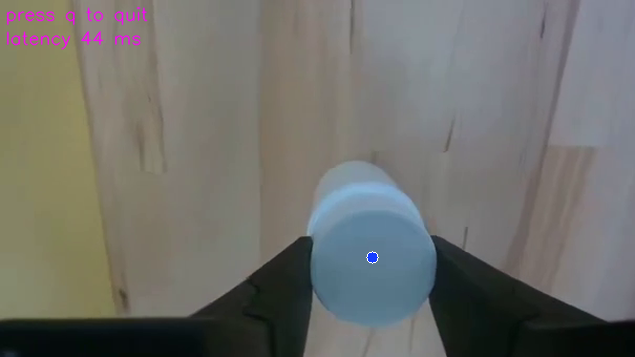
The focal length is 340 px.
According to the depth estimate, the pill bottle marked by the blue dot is 9.3 centimetres from the camera.
